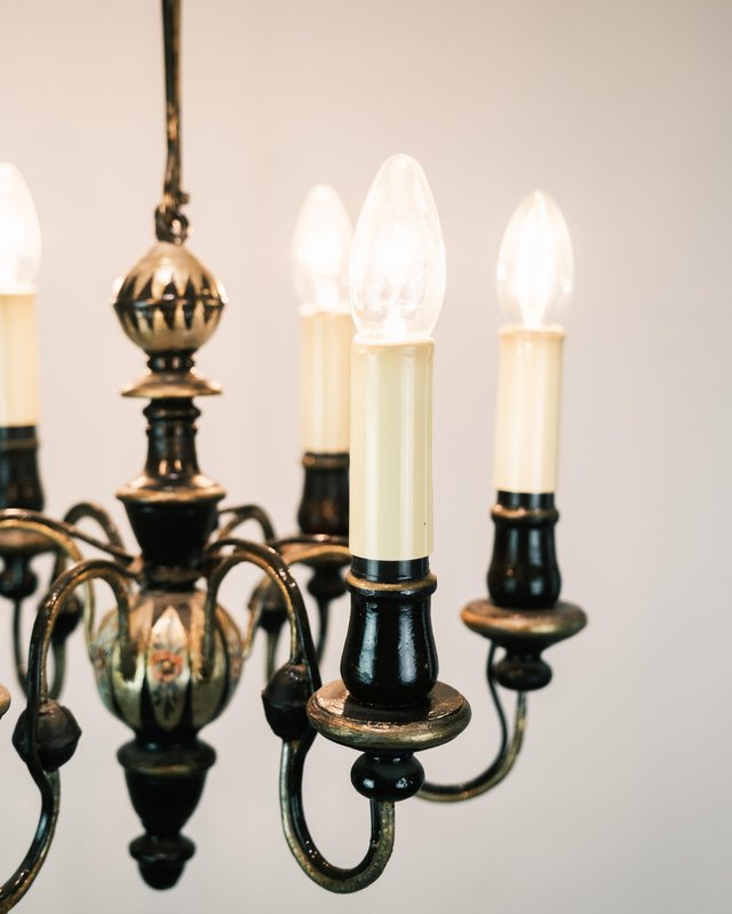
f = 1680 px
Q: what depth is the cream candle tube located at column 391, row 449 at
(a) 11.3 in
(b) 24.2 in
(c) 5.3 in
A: b
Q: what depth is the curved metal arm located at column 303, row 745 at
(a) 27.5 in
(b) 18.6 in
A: a
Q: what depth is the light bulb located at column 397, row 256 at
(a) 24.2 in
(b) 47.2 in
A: a
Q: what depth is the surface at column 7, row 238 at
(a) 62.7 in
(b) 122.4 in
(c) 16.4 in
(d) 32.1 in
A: d
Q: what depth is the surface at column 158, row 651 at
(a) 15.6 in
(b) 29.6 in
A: b
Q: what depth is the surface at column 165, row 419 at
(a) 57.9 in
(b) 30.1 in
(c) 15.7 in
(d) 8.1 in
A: b
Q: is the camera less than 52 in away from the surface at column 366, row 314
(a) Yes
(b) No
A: a
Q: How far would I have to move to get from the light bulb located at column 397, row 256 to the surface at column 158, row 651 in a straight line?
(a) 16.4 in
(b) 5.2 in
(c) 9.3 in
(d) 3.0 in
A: c
